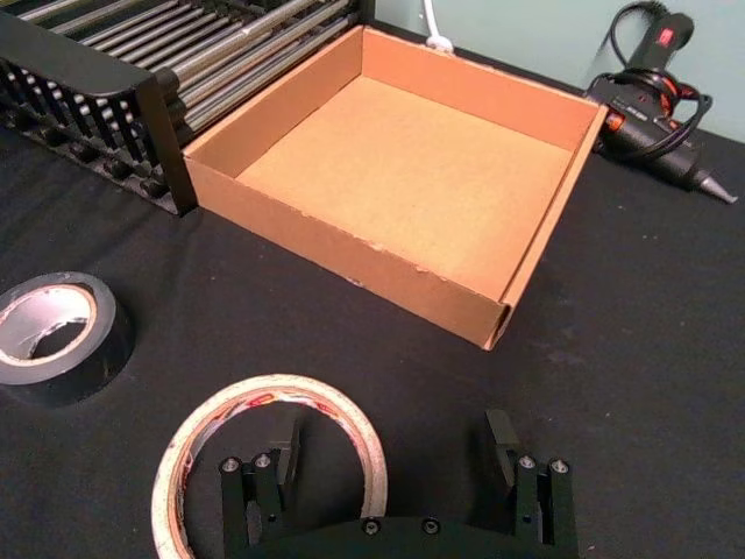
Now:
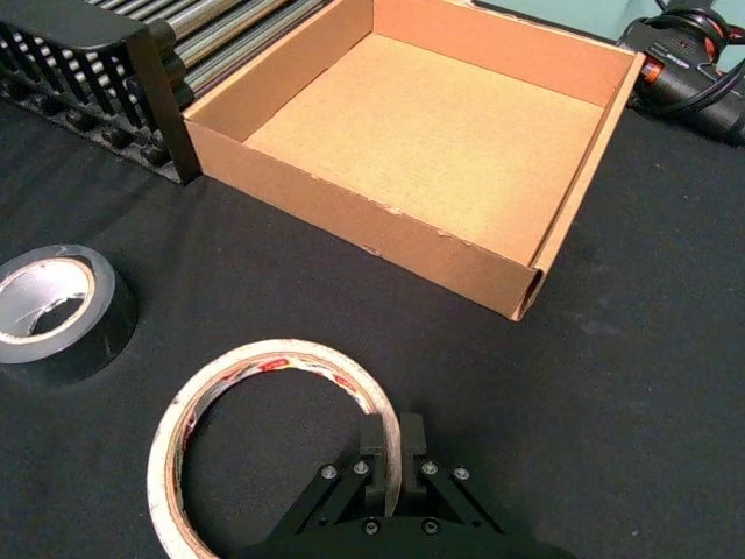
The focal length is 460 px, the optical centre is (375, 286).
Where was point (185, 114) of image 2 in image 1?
[185, 152]
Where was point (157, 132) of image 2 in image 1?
[158, 167]
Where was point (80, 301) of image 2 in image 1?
[81, 325]
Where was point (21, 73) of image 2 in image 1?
[27, 106]
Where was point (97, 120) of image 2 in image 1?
[99, 153]
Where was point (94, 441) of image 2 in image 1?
[91, 460]
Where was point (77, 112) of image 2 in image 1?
[80, 144]
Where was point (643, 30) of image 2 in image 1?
[606, 85]
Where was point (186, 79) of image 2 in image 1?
[187, 119]
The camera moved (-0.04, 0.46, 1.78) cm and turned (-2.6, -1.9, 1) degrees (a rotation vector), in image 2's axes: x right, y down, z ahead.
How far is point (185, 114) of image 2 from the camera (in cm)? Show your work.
Same point in image 1: (185, 152)
Lens distortion: small
Corrected for the turn = (185, 152) rotated by (2.6, 1.9, -1) degrees = (198, 134)
Shift in y = 134 - 114 = 20 px
Pixels from centre = 134 - 286 = -152 px
Depth = (focal length * move down - pixels from centre * move ahead) / shift = (460 * 0.46 - (-152) * 1.78) / 20 = (211.6 - (-270.56)) / 20 = 482.16 / 20 = 24.1 cm
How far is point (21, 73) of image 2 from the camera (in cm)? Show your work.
Same point in image 1: (27, 106)
Lens distortion: small
Corrected for the turn = (27, 106) rotated by (2.6, 1.9, -1) degrees = (41, 92)
Shift in x = 41 - 21 = 20 px
Pixels from centre = 41 - 375 = -334 px
Depth = (focal length * move right - pixels from centre * move ahead) / shift = (460 * (-0.04) - (-334) * 1.78) / 20 = (-18.4 - (-594.52)) / 20 = 576.12 / 20 = 28.8 cm
